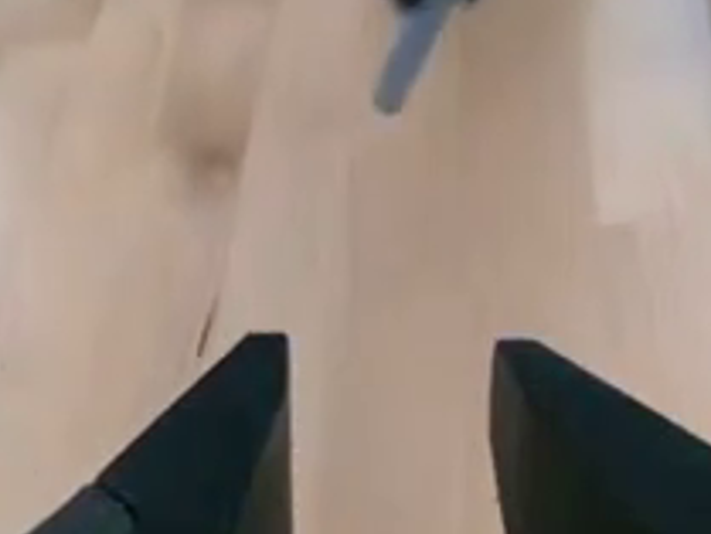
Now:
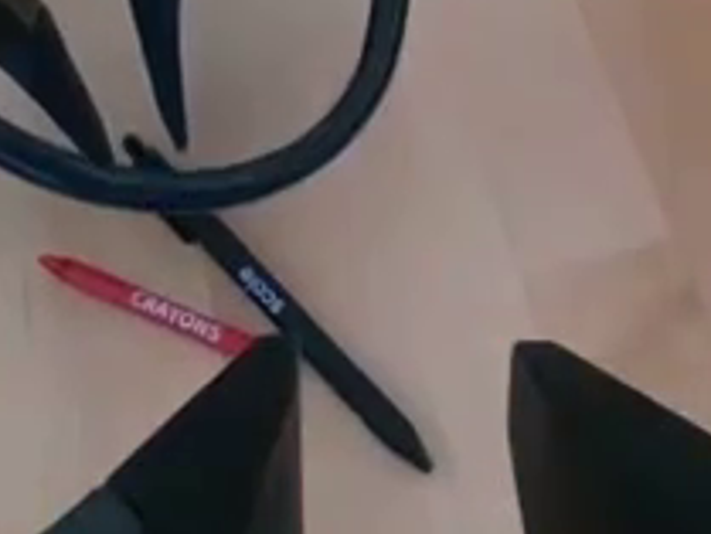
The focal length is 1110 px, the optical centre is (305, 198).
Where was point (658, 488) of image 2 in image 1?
on the gripper
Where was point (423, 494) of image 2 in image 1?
out of view
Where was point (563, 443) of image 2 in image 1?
on the gripper
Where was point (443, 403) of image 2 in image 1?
out of view
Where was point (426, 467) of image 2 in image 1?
out of view
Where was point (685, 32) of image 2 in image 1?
out of view
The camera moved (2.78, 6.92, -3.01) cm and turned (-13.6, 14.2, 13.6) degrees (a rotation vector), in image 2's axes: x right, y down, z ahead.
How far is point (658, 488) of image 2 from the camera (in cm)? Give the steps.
Same point in image 1: it moves with the camera, so can't triangulate
Depth by eye: about 7.4 cm
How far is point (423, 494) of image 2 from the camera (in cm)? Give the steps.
Same point in image 1: out of view, so can't triangulate
Depth by eye: about 31.2 cm
